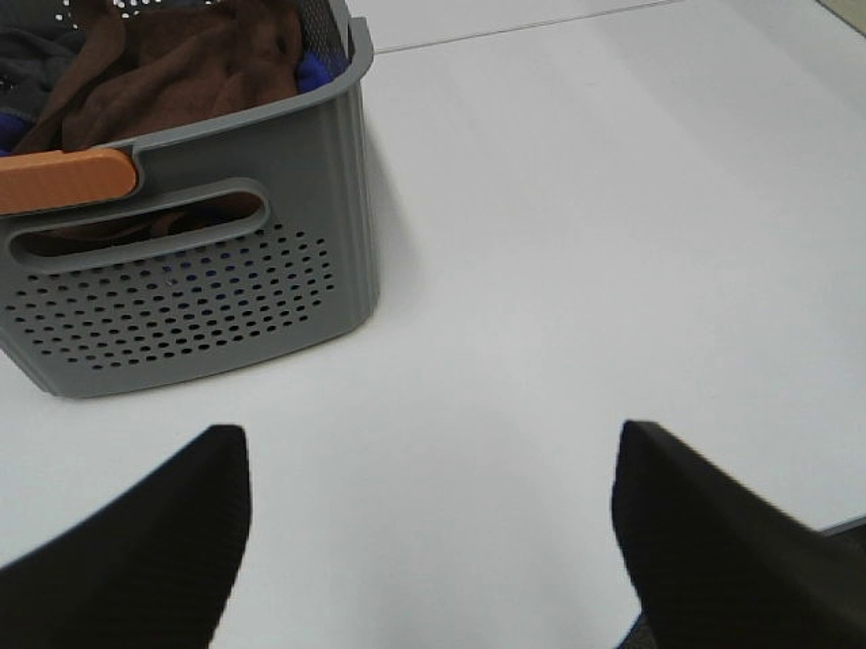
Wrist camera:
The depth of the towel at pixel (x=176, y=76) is 483 mm.
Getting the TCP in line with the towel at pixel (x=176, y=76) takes 176 mm to the left and 48 mm up.
